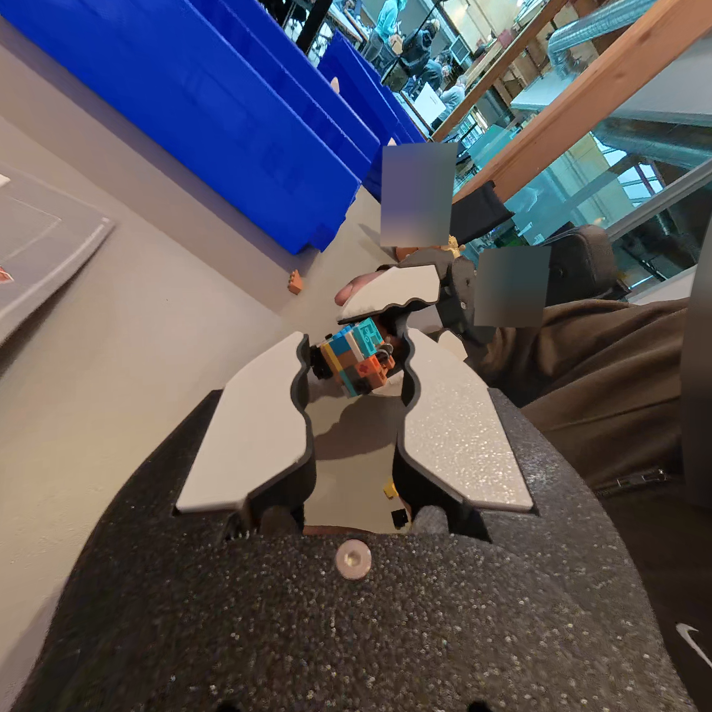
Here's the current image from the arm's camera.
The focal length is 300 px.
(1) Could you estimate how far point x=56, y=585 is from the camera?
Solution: About 0.11 meters.
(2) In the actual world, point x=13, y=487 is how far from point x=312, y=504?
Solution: Around 0.13 meters.
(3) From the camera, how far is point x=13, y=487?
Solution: About 0.11 meters from the camera.
